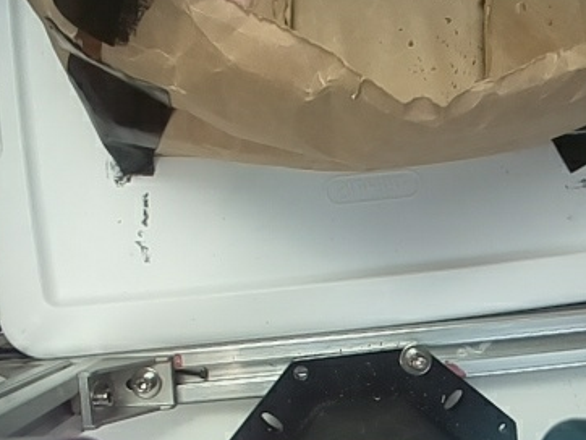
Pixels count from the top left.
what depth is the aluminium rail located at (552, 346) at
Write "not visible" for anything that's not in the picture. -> Around 0.263 metres.
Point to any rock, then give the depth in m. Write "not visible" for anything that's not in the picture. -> not visible
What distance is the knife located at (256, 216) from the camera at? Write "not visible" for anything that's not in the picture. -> not visible
